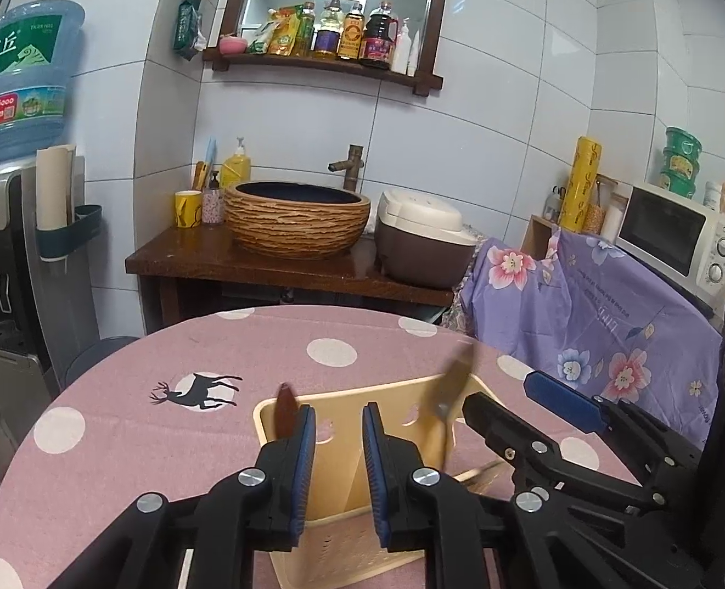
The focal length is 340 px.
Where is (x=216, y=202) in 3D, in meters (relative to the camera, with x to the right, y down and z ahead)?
(-0.434, -0.288, 0.925)

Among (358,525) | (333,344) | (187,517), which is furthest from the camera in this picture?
(333,344)

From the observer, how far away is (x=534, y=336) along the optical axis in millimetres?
777

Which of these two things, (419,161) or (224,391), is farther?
(419,161)

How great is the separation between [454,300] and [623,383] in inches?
20.05

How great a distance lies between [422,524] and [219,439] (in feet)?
0.961

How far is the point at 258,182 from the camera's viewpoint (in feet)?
3.013

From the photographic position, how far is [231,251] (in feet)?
2.517

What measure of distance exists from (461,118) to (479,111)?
0.078 m

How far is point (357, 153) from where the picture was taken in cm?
98.6

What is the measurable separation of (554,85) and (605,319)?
0.930 meters

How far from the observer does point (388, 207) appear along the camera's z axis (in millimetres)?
728

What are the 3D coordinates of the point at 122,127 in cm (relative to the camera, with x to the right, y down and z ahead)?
(-54.5, -41.2, 56.8)

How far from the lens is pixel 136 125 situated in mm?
579

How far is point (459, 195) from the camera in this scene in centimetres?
117.2

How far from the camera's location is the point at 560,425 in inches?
15.98

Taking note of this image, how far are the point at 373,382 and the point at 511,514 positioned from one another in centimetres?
37.4

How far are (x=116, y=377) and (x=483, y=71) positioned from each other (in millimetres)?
1344

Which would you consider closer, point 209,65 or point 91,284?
point 91,284

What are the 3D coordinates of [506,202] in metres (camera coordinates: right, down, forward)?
(0.562, -0.365, 1.200)

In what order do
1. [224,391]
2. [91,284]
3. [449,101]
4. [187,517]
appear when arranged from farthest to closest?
[449,101], [91,284], [224,391], [187,517]

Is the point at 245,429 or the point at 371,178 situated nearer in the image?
the point at 245,429

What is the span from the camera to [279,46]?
2.614 ft
